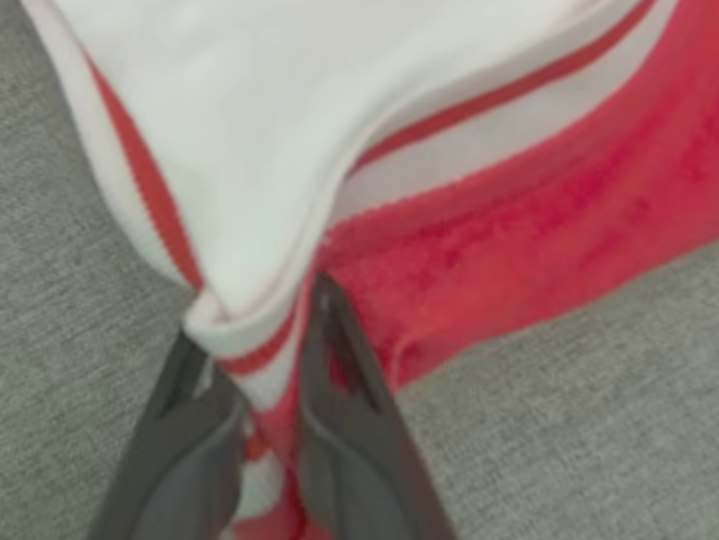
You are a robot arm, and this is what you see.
The actual distance between the spot at pixel (118, 318) and the spot at pixel (175, 299) is close to 0.011 m.
The actual distance between the spot at pixel (42, 277) and the spot at pixel (155, 442) is close to 0.071 m.
The actual distance between the spot at pixel (571, 476) and the spot at pixel (579, 66) is close to 0.076 m.
The spot at pixel (579, 66) is at a depth of 0.133 m.
The picture puts the spot at pixel (118, 318) at a depth of 0.136 m.
Out of the spot at pixel (155, 442) and the spot at pixel (30, 367), the one further from the camera is the spot at pixel (30, 367).
Along the camera's viewing axis, the spot at pixel (175, 299) is 0.137 m out.
